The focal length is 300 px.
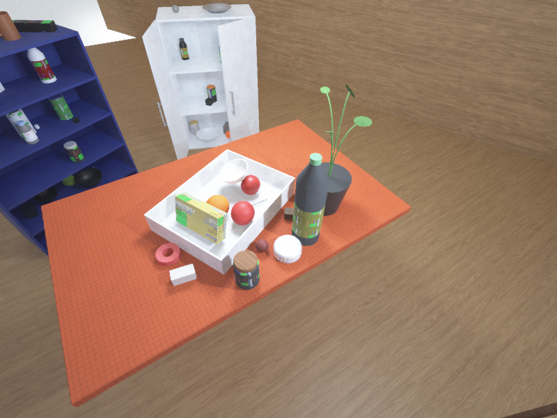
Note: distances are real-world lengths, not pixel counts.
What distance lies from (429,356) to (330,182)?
1.07 m

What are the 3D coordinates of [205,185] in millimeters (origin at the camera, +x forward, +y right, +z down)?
(1098, -270, -87)

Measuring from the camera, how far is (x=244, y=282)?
783mm

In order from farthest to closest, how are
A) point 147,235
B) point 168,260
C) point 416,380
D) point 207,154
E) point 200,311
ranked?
point 416,380 → point 207,154 → point 147,235 → point 168,260 → point 200,311

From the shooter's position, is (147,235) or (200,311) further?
(147,235)

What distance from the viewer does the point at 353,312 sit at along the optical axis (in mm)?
1547

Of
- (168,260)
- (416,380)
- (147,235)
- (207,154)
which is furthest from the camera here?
(416,380)

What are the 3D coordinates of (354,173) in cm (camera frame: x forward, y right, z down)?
(116.7, 30.1, -14.1)

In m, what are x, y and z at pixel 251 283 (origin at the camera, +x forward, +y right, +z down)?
(0.795, -0.072, 0.201)

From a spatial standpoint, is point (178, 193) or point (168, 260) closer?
point (168, 260)

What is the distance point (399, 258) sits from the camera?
1783 millimetres

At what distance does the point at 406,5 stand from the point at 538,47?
97.0 centimetres

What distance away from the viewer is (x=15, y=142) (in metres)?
1.46

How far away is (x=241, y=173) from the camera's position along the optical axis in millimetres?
1054

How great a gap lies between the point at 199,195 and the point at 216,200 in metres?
0.15

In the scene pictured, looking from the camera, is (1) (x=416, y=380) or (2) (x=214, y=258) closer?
(2) (x=214, y=258)

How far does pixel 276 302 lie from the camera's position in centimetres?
157.9

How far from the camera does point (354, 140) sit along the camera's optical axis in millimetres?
2618

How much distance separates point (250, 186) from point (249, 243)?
0.21 meters

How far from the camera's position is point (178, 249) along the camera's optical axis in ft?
2.90

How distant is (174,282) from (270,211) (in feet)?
1.17

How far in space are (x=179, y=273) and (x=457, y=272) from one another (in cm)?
161.2

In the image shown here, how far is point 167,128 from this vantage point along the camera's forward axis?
269.0 centimetres
